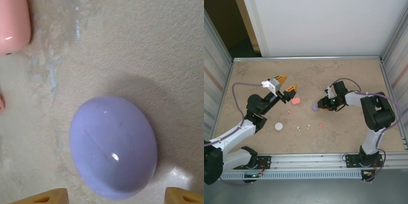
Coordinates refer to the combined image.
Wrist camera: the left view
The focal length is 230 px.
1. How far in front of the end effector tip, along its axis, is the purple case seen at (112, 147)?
1.4 cm
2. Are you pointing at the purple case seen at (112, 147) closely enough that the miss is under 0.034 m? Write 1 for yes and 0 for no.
1
